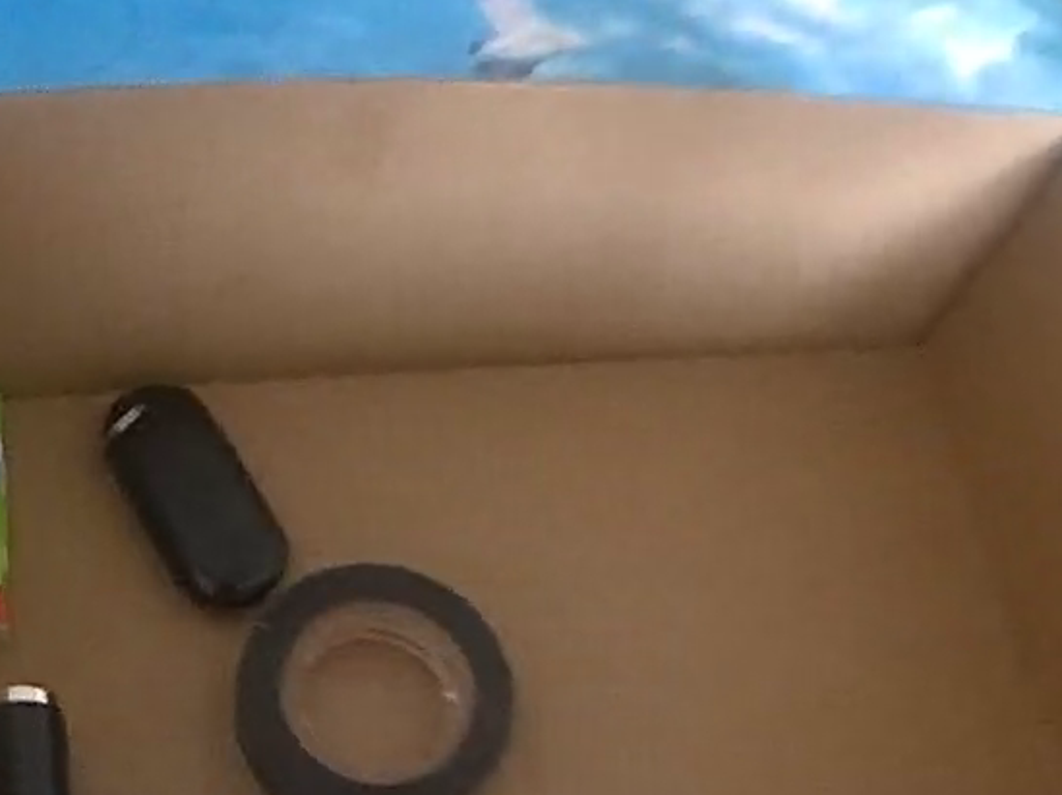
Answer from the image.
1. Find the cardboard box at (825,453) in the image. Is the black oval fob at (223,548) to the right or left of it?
left
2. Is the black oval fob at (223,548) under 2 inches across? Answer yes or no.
yes
